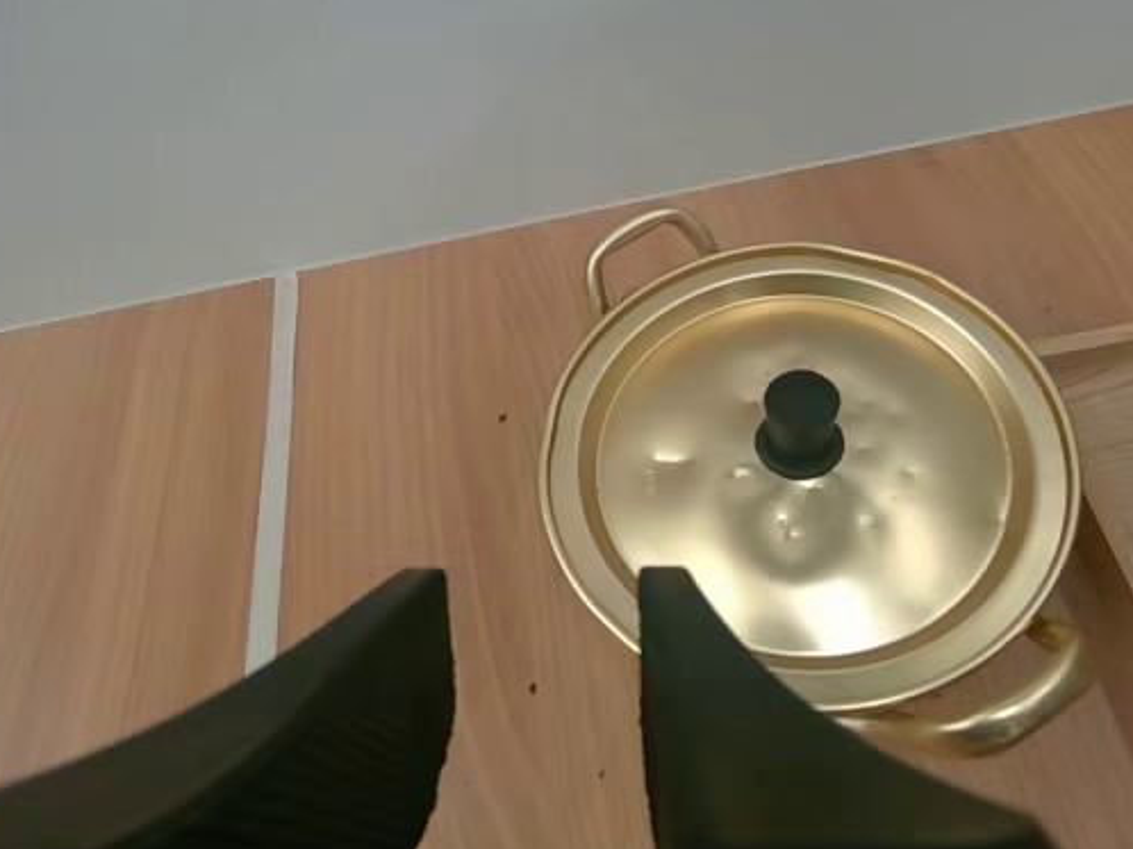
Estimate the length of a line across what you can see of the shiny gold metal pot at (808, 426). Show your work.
Actual size ≈ 16.5 cm
Opposite edges: (552, 416), (1069, 544)
Apparent size = √((1069 - 552)² + (544 - 416)²) = 533 px
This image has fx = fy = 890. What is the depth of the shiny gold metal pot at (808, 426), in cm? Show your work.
Depth = focal length × actual size / apparent size = 890 × 16.5 / 533 = 27.6 cm
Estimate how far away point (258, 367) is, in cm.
42.4
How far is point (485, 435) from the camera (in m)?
0.388
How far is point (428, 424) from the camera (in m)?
0.395
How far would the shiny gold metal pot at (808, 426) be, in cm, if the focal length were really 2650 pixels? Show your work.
Depth = focal length × actual size / apparent size = 2650 × 16.5 / 533 = 82.0 cm
